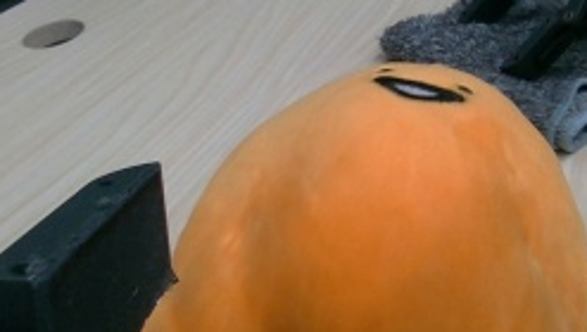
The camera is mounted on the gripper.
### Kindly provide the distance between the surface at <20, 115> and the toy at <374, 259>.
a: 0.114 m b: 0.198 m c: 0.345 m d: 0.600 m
c

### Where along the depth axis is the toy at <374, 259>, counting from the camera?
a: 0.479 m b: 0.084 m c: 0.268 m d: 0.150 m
b

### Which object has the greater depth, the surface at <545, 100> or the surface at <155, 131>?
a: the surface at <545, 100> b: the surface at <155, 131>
b

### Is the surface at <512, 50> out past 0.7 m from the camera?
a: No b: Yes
a

